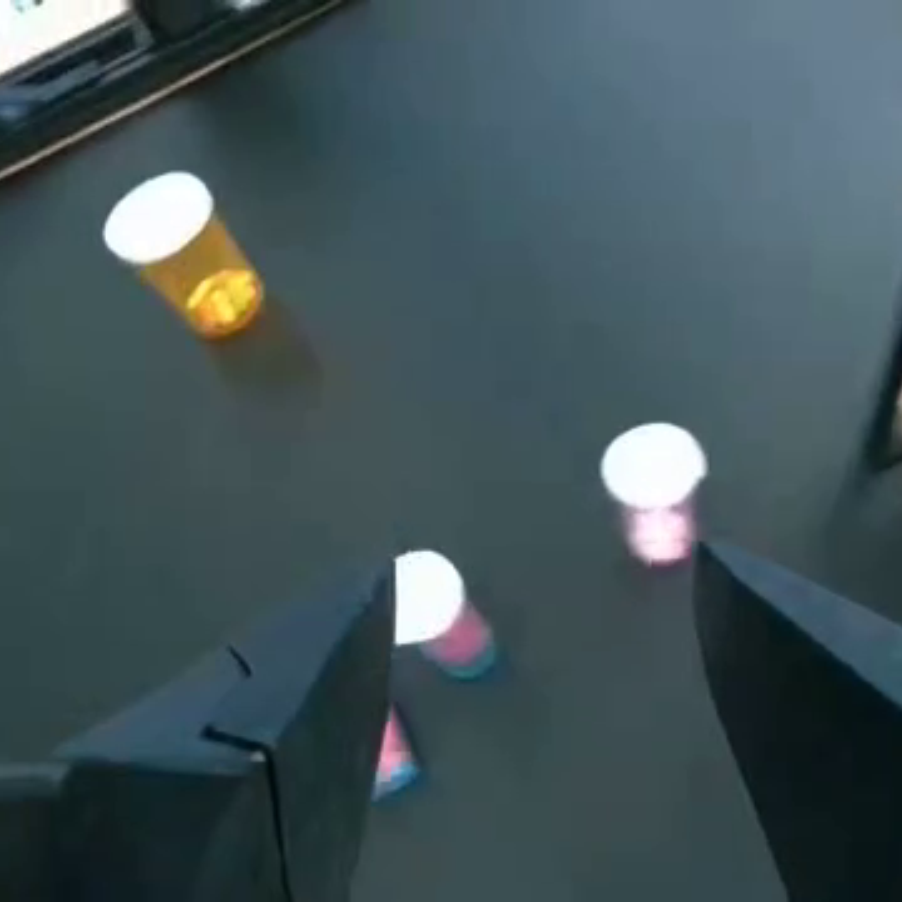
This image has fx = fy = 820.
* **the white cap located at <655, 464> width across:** 3.1 cm.
